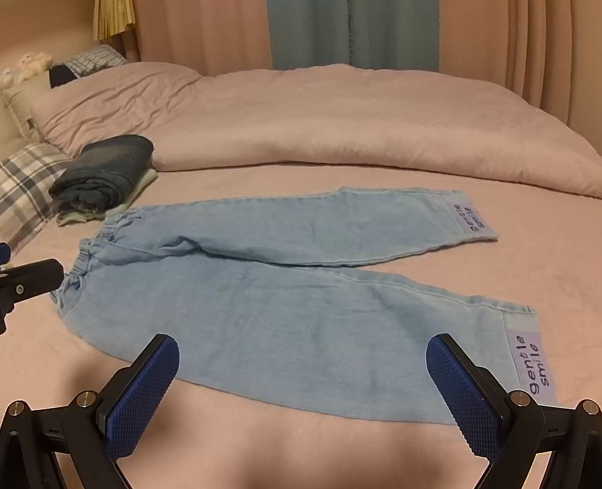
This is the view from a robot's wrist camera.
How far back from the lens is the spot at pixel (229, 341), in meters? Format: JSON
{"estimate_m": 0.290}
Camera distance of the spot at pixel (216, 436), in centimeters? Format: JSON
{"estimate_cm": 21.3}
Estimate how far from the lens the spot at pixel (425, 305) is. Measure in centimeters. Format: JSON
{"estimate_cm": 29.5}
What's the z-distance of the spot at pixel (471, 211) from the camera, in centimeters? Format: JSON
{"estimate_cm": 41.9}
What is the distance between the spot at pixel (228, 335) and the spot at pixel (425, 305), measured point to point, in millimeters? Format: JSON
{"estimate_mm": 212}
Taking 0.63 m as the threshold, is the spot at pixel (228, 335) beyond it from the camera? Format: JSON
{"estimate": false}
